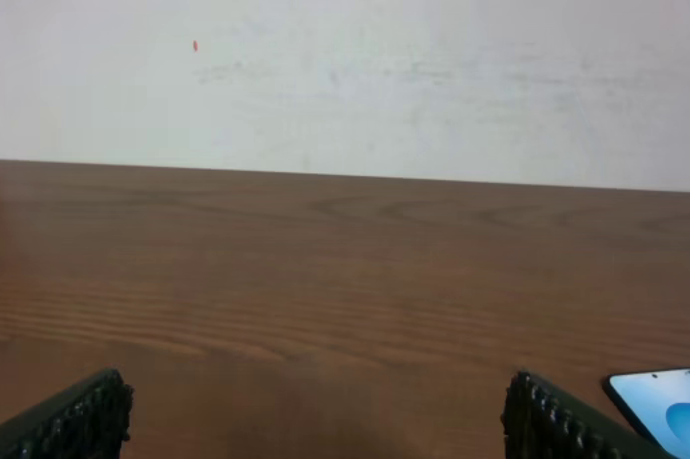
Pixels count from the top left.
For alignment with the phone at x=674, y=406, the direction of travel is right.
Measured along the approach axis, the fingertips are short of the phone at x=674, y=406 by 13.5 cm.
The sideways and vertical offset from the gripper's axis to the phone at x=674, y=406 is 23.3 cm to the right and 14.9 cm down.
